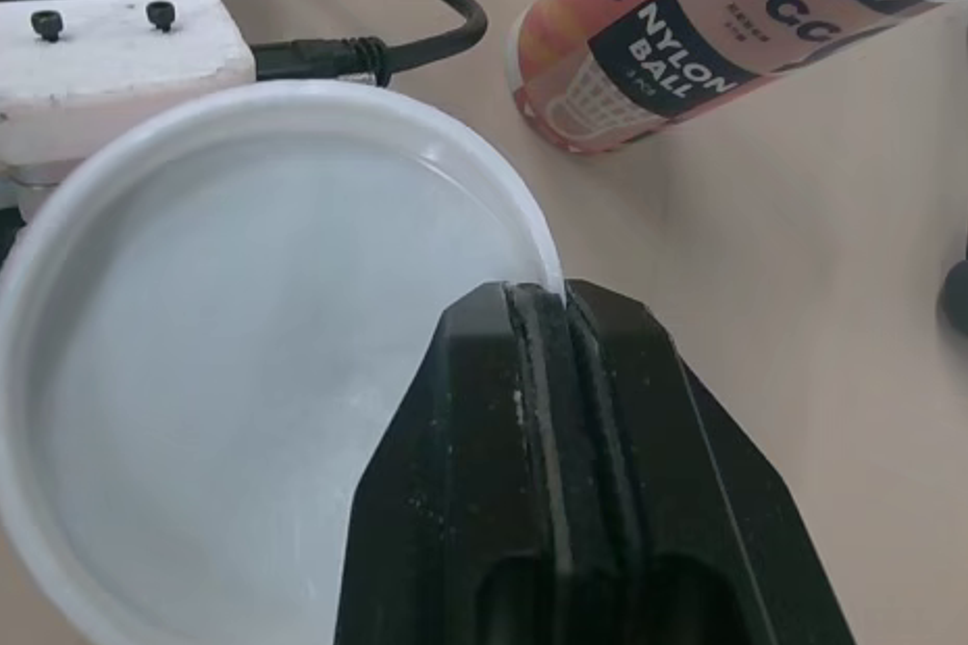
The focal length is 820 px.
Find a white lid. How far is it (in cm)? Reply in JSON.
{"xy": [219, 308], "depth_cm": 10.0}
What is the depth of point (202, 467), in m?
0.098
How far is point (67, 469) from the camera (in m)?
0.091
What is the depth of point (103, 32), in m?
0.162
